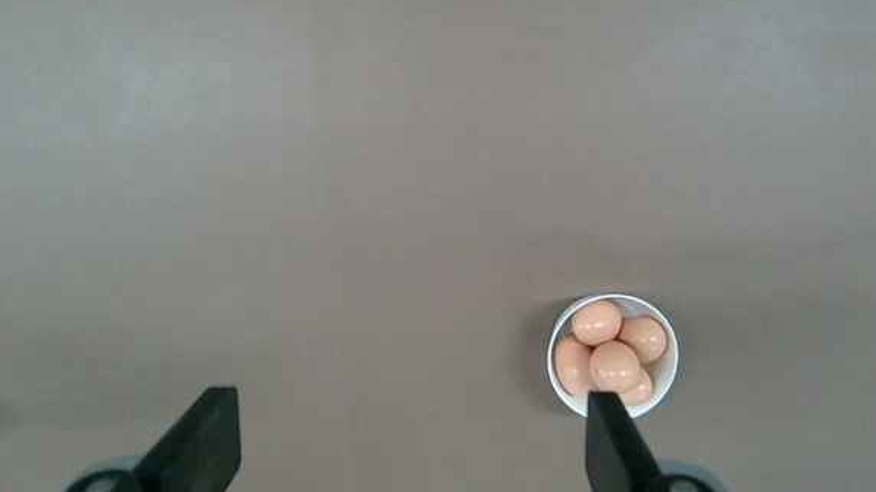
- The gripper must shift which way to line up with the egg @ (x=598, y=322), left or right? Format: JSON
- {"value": "right"}
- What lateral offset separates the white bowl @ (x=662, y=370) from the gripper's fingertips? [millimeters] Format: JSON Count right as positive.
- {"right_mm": 199}
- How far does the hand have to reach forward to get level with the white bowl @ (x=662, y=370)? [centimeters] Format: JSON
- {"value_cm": 35.3}
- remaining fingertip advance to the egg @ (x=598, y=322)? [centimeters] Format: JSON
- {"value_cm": 34.3}
